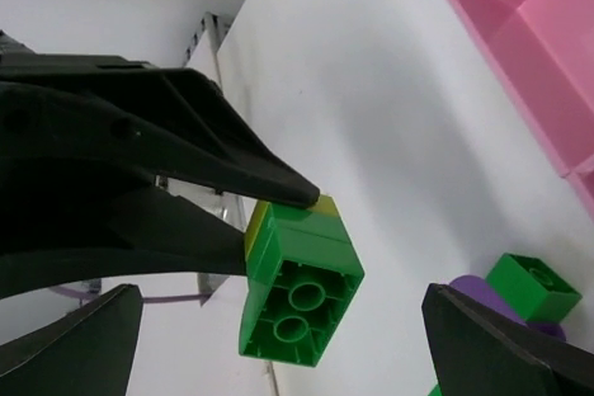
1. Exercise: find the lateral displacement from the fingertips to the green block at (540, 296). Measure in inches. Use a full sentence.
The lateral offset of the green block at (540, 296) from the gripper fingertips is 5 inches right.
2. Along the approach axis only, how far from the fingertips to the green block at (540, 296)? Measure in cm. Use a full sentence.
Along where the gripper points, the separation between its tips and the green block at (540, 296) is 5 centimetres.
